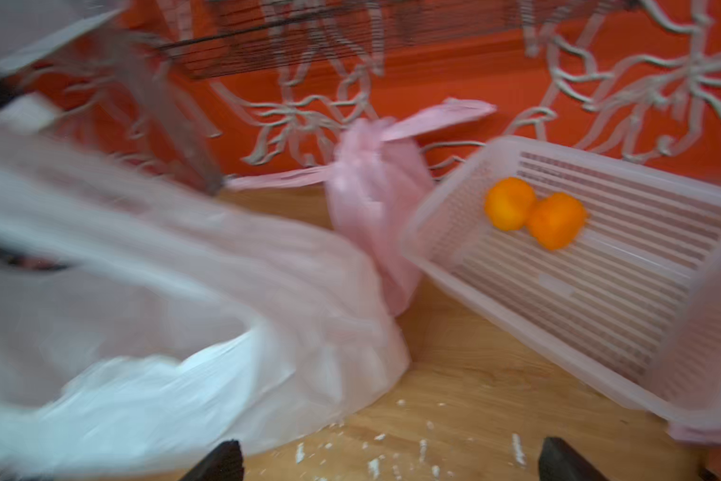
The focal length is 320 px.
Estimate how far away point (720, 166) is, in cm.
49.8
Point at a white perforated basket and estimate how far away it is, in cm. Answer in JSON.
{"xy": [656, 307], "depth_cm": 39.5}
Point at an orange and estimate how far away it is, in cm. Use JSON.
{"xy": [508, 202], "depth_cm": 46.7}
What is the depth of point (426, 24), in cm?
46.8
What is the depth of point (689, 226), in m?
0.388
